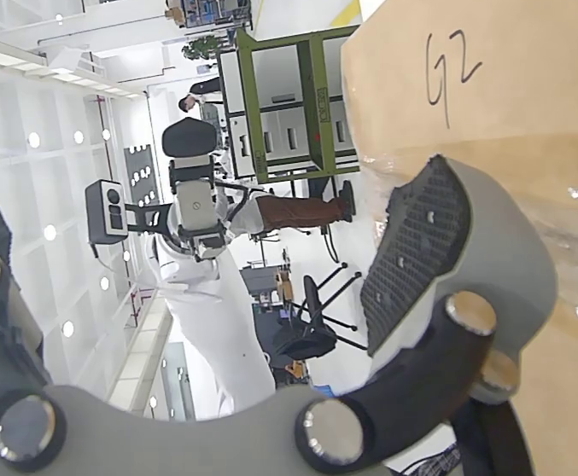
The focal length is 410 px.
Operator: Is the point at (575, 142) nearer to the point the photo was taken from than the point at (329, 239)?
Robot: Yes.
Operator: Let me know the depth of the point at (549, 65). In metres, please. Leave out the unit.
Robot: 0.13
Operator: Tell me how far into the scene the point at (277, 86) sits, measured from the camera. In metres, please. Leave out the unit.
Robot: 2.09
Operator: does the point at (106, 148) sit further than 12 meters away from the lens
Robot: No.
